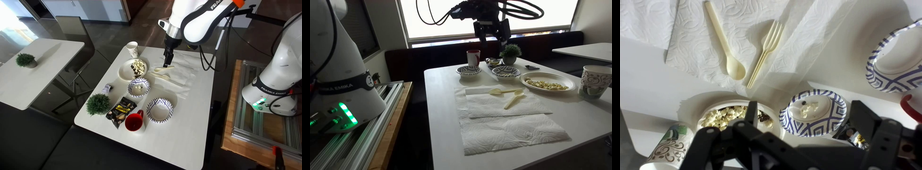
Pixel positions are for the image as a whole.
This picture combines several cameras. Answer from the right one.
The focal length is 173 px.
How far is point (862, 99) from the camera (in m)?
0.41
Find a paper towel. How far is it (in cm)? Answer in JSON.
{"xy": [693, 45], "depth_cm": 30.6}
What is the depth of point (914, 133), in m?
0.11
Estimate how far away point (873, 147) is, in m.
0.09
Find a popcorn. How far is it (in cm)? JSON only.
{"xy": [731, 114], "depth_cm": 39.8}
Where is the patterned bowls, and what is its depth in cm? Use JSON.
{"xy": [818, 127], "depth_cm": 42.9}
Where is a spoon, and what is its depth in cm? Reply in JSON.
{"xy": [725, 46], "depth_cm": 30.0}
